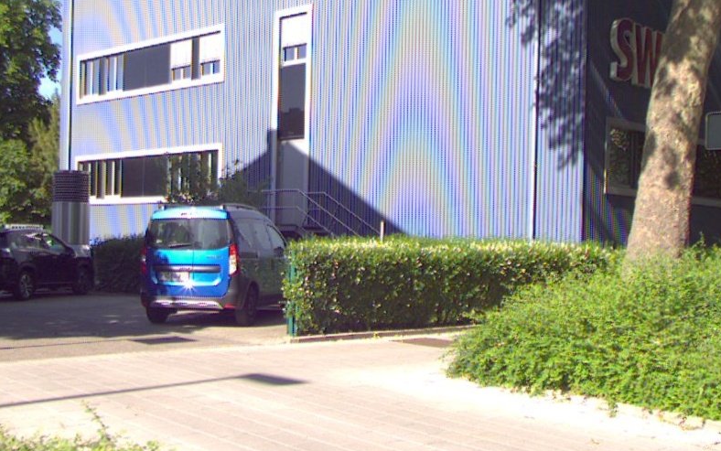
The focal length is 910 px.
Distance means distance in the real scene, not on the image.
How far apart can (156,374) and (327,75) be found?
20.9 meters

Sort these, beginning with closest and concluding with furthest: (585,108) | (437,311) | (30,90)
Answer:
1. (437,311)
2. (585,108)
3. (30,90)

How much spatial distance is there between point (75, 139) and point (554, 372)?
101 feet

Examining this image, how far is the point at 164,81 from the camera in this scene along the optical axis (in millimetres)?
32937

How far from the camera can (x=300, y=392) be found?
315 inches

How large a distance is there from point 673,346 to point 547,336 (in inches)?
44.7

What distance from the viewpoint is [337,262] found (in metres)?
12.4

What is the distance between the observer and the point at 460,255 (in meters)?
14.5

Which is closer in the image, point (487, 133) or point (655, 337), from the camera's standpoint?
point (655, 337)

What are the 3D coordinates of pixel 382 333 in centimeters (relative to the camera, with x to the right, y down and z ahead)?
(29, 147, 1301)

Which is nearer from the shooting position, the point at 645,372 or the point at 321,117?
the point at 645,372

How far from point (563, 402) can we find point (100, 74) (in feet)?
100.0

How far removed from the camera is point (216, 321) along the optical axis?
1389 cm

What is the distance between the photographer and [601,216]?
946 inches

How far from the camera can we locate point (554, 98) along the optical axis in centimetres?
2406

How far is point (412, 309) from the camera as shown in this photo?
44.9 feet

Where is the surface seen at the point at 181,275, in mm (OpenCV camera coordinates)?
(-2685, 723, 13359)

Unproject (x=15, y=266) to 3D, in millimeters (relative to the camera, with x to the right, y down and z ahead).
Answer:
(-7519, 852, 18993)

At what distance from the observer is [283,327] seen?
13.3 meters

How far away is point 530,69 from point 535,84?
409 millimetres

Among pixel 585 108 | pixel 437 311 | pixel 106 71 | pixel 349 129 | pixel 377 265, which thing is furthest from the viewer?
pixel 106 71

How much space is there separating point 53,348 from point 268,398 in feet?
10.9
